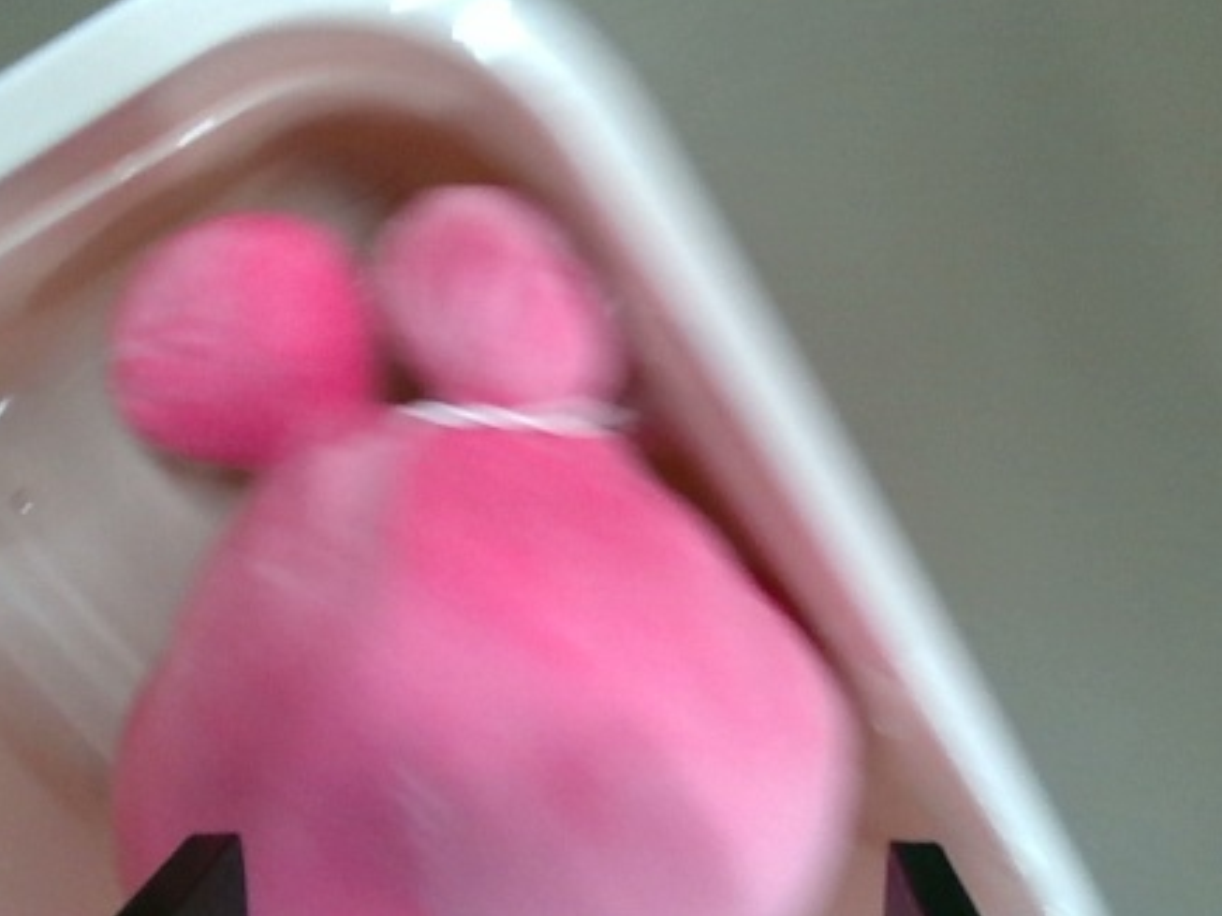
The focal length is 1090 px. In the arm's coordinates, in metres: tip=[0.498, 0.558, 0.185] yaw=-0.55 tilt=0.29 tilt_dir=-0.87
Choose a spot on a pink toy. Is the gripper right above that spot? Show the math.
Pink toy: at (526, 762)
Going straight down, the gripper lands at: (538, 770)
Error right in the image ≈ -0.002 m
Error up in the image ≈ 0.002 m
Image right, in the arm's axes = (cos(yaw), sin(yaw)) = (cos(-0.55), sin(-0.55)) = (0.853, -0.523)
Image up, in the arm's axes = (-sin(yaw), cos(yaw)) = (0.523, 0.853)
Move = error right * image right + error up * image up = -0.002 * (0.853, -0.523) + 0.002 * (0.523, 0.853) = (-0.001, 0.003) m
Goal = tip + move = (0.498, 0.558) + (-0.001, 0.003) = (0.497, 0.561) m
Distance to move = sqrt((-0.001)^2 + 0.003^2) = 0.003 m
Lined up (within 0.02 m)? 0.003 < 0.02, so yes
